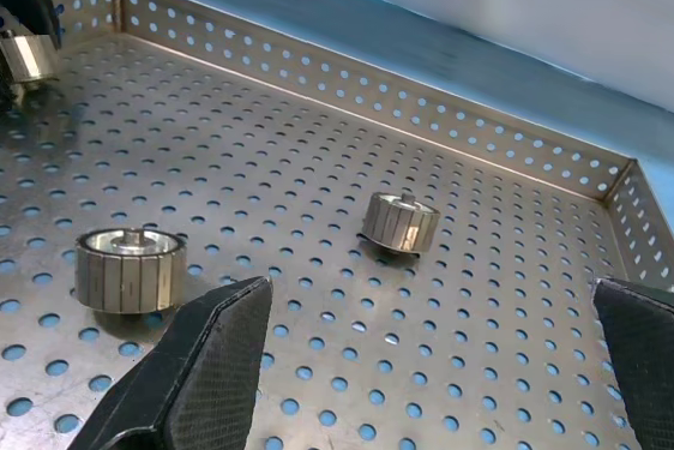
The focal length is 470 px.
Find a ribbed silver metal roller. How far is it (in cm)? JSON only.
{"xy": [132, 269], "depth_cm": 15.5}
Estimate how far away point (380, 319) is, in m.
0.20
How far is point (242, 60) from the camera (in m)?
0.35
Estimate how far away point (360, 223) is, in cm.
25.2
